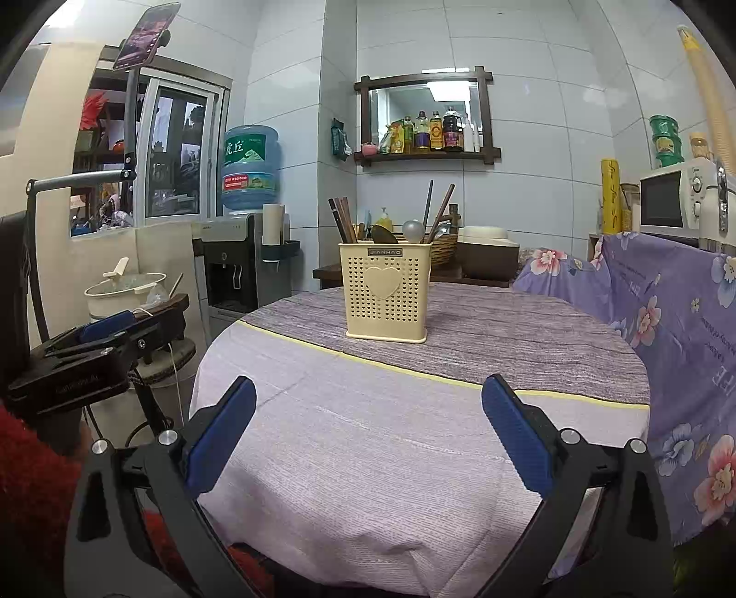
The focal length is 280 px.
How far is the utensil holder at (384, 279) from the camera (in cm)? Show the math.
Actual size ≈ 13.0 cm
Opposite edges: (344, 292), (426, 293)
Size in pixels = √((426 − 344)² + (293 − 292)²) = 82 px
Distance = focal length × actual size / size in pixels = 280 × 13.0 / 82 = 44.4 cm
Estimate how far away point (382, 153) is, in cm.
133.1
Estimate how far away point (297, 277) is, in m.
1.309
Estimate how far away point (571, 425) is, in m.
0.207
